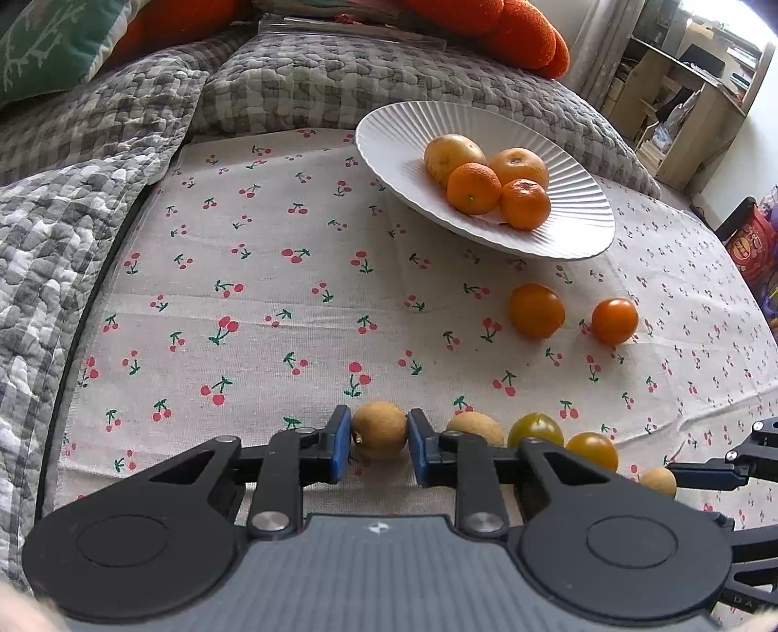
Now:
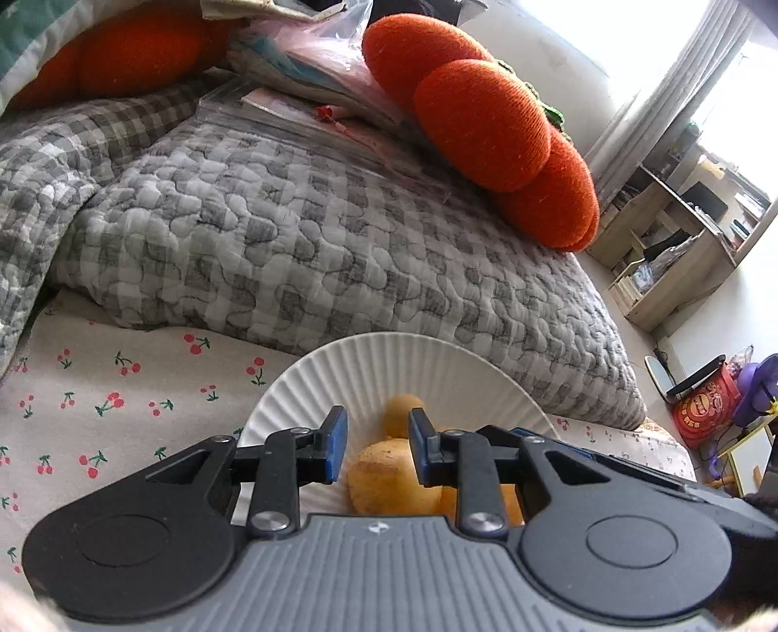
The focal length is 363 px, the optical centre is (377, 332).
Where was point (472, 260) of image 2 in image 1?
[471, 70]
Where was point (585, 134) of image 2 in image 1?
[571, 18]
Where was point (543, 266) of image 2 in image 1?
[528, 78]
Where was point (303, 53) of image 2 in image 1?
out of view
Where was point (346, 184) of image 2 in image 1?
[375, 45]
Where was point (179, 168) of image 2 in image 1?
[267, 51]
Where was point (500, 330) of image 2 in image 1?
[503, 103]
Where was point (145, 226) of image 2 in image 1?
[260, 74]
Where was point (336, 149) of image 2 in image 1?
[360, 35]
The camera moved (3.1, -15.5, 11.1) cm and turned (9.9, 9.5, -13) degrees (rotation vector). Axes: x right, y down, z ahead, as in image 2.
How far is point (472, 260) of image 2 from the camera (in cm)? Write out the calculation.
Same point in image 1: (471, 70)
Lens distortion: too large to triangulate
Depth by eye ≈ 27.1 cm
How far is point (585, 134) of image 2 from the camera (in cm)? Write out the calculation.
Same point in image 1: (571, 18)
Lens distortion: too large to triangulate
Depth by eye ≈ 172.3 cm
